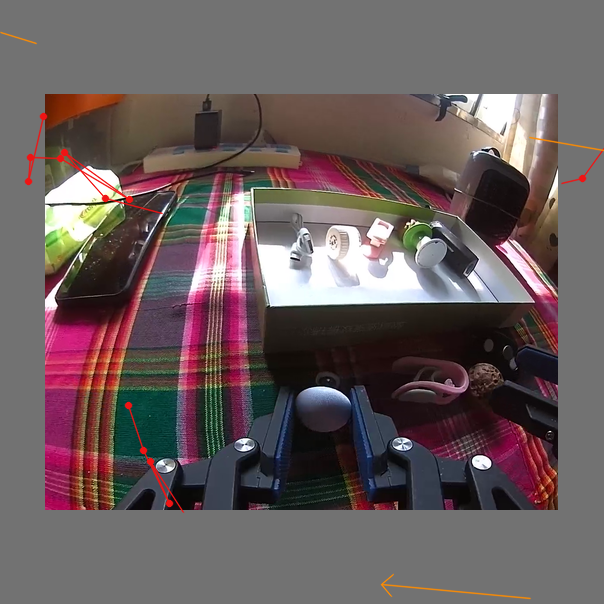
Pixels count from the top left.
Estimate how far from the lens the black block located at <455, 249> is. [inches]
9.0 inches
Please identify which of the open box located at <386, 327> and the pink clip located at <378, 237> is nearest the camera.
the open box
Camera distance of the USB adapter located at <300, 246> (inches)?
7.9 inches
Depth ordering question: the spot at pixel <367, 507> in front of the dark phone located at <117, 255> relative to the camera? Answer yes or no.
yes
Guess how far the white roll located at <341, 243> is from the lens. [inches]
7.6 inches
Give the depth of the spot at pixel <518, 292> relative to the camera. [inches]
7.6 inches
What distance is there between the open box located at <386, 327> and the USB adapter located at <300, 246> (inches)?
3.7 inches
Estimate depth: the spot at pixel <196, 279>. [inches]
7.0 inches
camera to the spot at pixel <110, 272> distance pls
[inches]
6.2 inches
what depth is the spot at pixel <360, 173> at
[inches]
17.1 inches
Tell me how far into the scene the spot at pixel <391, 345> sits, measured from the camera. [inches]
6.3 inches
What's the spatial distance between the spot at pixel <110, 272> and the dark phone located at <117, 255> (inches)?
0.8 inches
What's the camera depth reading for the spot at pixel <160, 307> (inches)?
6.1 inches
